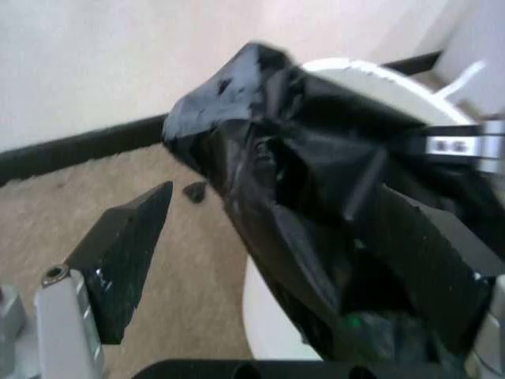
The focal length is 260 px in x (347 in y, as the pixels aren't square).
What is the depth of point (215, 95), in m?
0.232
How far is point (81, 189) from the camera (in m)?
0.465
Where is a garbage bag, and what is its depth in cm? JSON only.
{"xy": [292, 146], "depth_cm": 19.3}
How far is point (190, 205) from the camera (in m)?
0.493
